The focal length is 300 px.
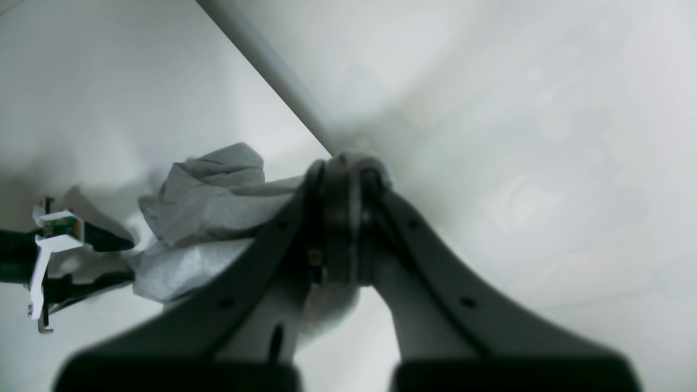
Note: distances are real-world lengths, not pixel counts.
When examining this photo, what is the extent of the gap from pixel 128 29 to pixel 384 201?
2.030 ft

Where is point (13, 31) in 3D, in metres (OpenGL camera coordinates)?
(-0.478, 0.235, -0.411)

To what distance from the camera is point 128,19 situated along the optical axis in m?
0.50

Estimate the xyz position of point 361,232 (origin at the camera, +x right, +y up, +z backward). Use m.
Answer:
(0.004, -0.012, -0.097)

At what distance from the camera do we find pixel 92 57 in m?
0.46

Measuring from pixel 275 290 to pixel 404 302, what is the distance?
0.03 meters

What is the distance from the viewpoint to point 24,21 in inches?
16.55

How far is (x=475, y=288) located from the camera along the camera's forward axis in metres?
0.06

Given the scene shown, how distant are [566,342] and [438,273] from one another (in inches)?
0.97

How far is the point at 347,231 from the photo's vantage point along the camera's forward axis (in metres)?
0.09

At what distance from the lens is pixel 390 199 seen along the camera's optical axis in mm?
95

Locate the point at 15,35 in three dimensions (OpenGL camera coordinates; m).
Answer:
(-0.476, 0.229, -0.412)

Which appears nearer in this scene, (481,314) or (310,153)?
(481,314)

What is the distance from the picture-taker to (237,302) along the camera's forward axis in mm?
59

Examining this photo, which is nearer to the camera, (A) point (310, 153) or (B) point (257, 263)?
(B) point (257, 263)

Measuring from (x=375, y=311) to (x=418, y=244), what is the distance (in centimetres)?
52.2

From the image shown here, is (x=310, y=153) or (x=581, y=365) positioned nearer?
(x=581, y=365)

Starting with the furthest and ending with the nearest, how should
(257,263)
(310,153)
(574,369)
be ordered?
(310,153) > (257,263) > (574,369)

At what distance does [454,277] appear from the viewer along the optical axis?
0.212 feet

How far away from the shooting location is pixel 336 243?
0.309ft

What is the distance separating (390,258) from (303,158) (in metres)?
0.52

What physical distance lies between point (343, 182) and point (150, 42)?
1.932 ft

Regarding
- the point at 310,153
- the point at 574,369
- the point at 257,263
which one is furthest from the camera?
the point at 310,153
